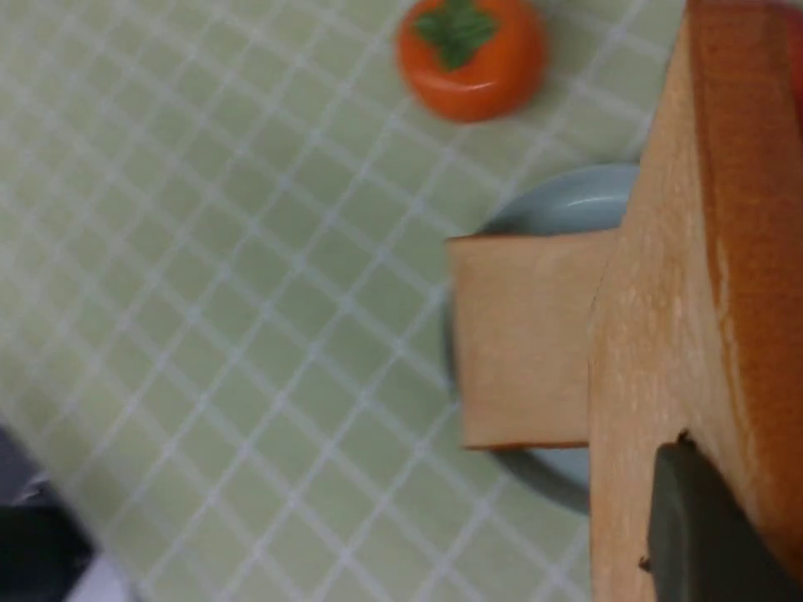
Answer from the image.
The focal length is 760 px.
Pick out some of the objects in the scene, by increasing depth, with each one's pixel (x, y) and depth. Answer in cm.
blue plate: [595, 197], 42.4 cm
orange tomato: [465, 60], 42.9 cm

